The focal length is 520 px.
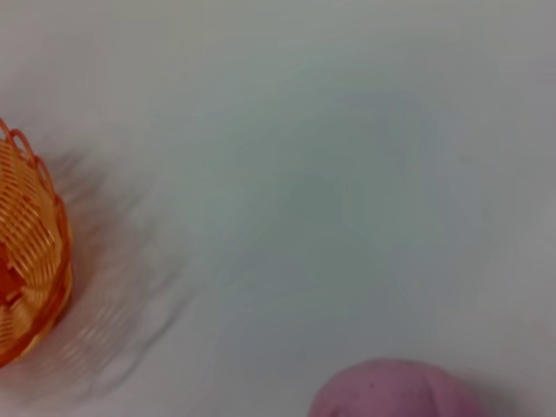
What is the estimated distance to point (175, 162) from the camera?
0.327 meters

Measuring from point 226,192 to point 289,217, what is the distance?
1.74 inches

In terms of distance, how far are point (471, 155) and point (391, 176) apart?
4.2 cm

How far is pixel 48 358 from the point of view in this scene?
0.275 m

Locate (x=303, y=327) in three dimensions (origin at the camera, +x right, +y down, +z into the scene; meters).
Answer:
(0.009, 0.056, 0.249)

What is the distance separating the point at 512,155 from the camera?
27.0 centimetres

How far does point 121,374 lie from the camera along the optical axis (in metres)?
0.260

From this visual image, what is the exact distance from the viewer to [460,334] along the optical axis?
22.9 cm

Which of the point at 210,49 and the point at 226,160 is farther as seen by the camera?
the point at 210,49

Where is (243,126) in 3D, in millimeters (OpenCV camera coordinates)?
(-25, -52, 329)

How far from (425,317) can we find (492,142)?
10.3 centimetres

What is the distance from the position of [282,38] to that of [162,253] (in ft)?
0.561

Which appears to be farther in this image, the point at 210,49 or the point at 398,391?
the point at 210,49

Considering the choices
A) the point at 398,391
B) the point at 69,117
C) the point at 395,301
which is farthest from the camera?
the point at 69,117

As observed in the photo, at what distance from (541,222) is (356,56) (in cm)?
15.5

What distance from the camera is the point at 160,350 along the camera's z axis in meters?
0.262

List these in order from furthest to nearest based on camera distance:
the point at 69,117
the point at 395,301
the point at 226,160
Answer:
the point at 69,117 > the point at 226,160 > the point at 395,301

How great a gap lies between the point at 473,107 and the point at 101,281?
0.743 ft

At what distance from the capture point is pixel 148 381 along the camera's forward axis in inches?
10.02

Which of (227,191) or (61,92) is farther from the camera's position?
(61,92)

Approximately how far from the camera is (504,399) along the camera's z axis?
21.2cm

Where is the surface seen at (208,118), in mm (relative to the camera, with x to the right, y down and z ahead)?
(-49, -59, 339)

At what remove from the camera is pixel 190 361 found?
0.834 ft
